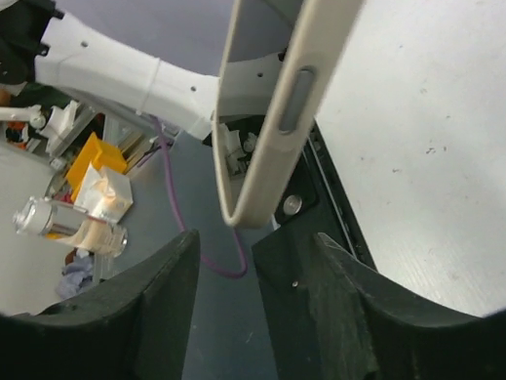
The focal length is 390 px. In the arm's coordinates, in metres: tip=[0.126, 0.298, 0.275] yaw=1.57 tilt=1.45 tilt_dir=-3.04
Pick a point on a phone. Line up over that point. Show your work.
Phone: pixel (251, 192)
Going straight down, the gripper lands at: (470, 338)
Error right in the picture ≈ 0.027 m (measured in the arm's xy plane; from this camera angle, the point appears left of the landing spot)
Error up in the picture ≈ -0.003 m
Picture right, in the arm's axes = (cos(yaw), sin(yaw)) = (cos(1.57), sin(1.57)) = (0.001, 1.000)
Picture up, in the arm's axes = (-sin(yaw), cos(yaw)) = (-1.000, 0.001)
Move = error right × picture right + error up × picture up = 0.027 × (0.001, 1.000) + (-0.003) × (-1.000, 0.001) = (0.003, 0.027) m
Goal = tip + move = (0.126, 0.298) + (0.003, 0.027) = (0.129, 0.325) m
Distance to move = √(0.003² + 0.027²) = 0.027 m
Already lined up (within 0.02 m)? 0.027 ≥ 0.02, so no
